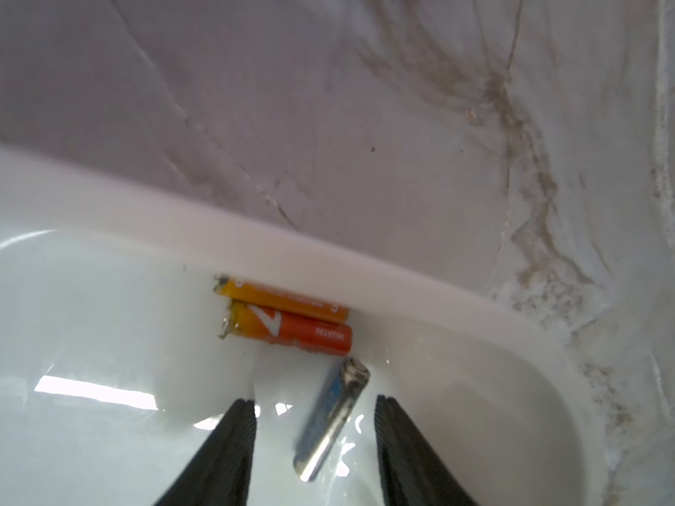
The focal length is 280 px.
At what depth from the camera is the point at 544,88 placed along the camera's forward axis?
0.120m

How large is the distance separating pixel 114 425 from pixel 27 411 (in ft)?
0.074

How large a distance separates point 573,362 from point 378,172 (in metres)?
0.148

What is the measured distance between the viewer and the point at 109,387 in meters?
0.081

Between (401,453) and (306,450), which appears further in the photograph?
(306,450)

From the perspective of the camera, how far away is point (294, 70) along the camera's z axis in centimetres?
8.6

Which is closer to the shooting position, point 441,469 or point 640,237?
point 441,469

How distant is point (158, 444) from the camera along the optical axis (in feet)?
0.295

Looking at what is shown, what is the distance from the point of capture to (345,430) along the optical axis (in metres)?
0.115

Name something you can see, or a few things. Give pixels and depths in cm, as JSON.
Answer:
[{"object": "blue battery", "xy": [332, 420], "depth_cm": 10.9}]

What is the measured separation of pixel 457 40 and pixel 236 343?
4.89 inches

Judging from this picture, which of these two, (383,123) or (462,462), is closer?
(383,123)

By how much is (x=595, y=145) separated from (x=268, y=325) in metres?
0.159

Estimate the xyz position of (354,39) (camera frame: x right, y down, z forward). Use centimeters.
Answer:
(0.5, -6.3, 9.0)

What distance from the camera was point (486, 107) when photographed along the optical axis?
4.43 inches

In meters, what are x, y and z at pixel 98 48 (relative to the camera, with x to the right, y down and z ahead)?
(-0.062, -0.049, 0.068)

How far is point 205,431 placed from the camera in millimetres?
94

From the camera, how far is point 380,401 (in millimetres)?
91
